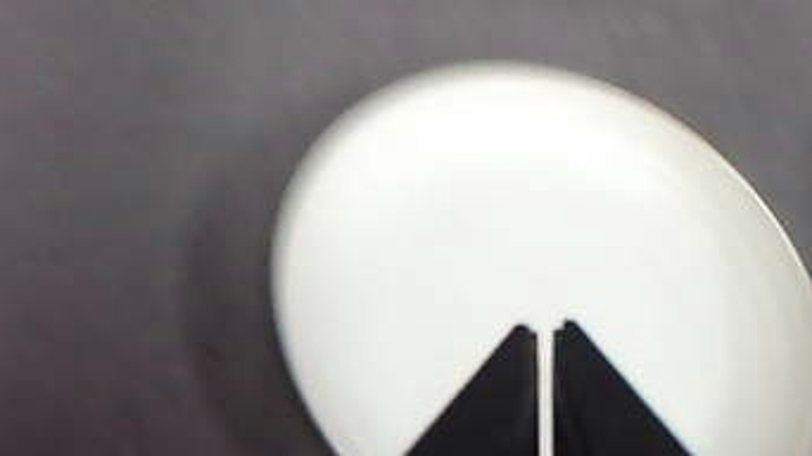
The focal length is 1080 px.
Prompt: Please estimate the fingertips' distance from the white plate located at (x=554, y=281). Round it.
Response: roughly 29cm

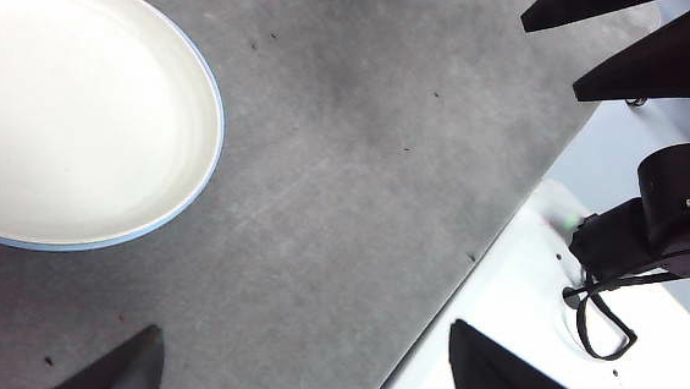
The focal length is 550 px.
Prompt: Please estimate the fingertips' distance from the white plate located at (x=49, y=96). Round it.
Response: roughly 26cm

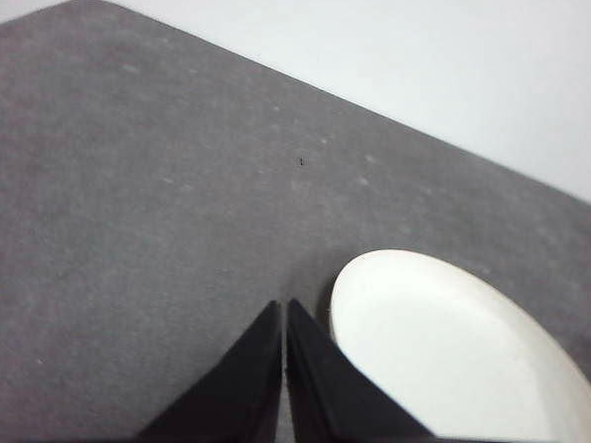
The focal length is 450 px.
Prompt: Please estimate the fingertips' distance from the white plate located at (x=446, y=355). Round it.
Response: roughly 24cm

